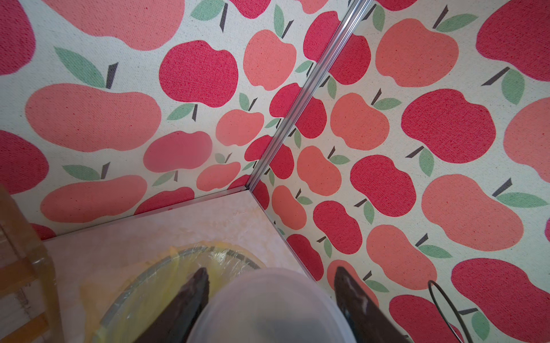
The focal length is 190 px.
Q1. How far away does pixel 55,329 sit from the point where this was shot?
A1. about 24.2 centimeters

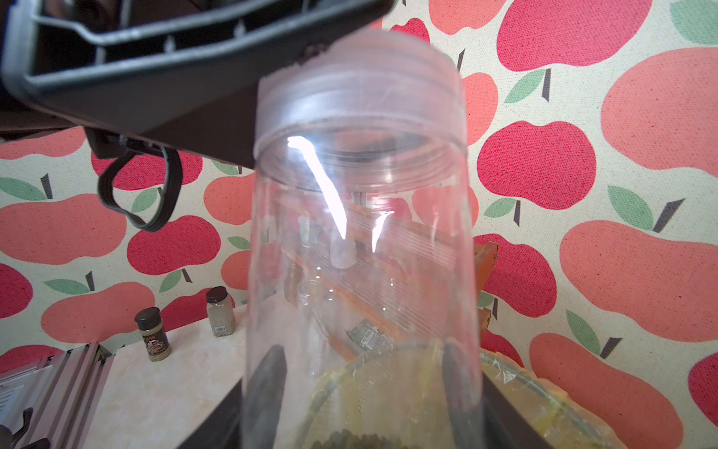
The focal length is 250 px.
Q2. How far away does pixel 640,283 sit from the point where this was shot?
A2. about 35.7 centimeters

